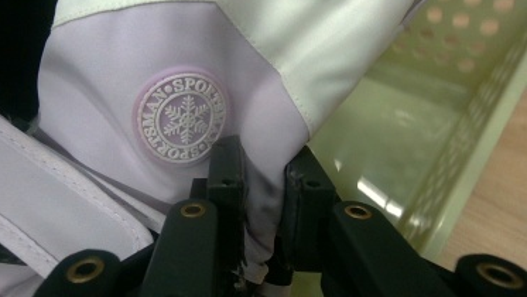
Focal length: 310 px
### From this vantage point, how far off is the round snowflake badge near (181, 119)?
Around 85 millimetres

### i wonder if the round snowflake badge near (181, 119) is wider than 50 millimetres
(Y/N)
N

